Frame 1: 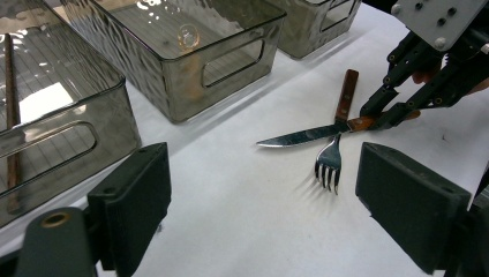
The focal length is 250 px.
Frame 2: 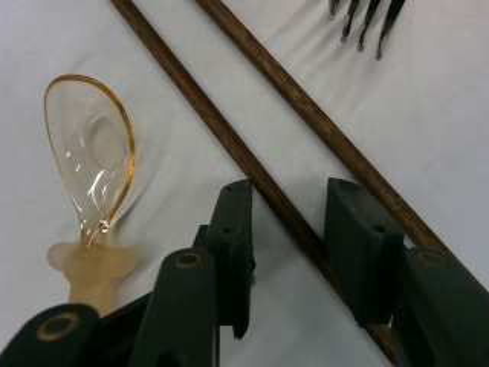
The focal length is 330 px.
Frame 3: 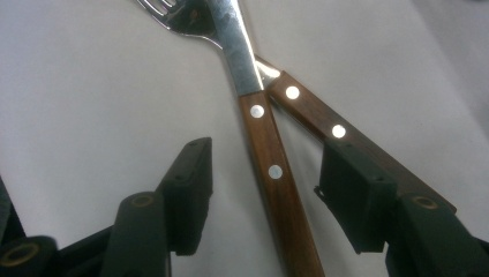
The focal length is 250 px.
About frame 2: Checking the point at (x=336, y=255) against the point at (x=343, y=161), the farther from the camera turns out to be the point at (x=343, y=161).
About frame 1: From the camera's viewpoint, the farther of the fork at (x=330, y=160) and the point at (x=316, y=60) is the point at (x=316, y=60).
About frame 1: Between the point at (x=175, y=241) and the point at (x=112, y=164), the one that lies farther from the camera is the point at (x=112, y=164).
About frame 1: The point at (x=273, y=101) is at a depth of 291 millimetres.
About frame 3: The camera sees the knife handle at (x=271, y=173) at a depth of 109 millimetres.
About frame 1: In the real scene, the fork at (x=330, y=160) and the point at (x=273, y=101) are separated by 95 millimetres, point to point.
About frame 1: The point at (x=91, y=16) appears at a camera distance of 263 millimetres.
